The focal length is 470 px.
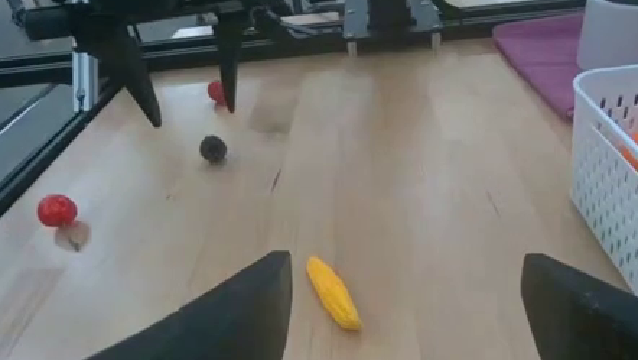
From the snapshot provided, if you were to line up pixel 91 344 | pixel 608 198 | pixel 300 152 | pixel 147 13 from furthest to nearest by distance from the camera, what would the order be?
pixel 300 152 → pixel 147 13 → pixel 91 344 → pixel 608 198

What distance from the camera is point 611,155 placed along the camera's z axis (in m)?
0.244

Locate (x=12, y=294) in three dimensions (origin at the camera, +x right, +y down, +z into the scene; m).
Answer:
(-0.204, 0.077, 0.331)

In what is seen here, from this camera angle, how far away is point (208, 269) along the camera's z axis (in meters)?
0.319

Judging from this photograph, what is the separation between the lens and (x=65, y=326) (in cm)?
30.0

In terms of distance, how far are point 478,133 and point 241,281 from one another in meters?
0.362

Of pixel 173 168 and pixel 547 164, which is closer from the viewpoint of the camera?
pixel 547 164

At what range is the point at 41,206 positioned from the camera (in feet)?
1.230

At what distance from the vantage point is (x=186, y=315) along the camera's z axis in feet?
0.237

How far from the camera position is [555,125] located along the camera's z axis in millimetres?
398

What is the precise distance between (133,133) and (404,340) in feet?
1.236

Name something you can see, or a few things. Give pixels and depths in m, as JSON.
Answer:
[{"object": "yellow banana", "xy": [332, 292], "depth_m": 0.269}]

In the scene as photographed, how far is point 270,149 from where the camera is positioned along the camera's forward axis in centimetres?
43.8

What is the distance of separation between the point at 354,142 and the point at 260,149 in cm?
8.7

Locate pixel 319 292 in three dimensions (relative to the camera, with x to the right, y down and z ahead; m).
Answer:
(0.001, 0.067, 0.276)

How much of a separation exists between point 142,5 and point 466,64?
356mm

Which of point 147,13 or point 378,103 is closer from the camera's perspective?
point 147,13

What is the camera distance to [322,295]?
274mm
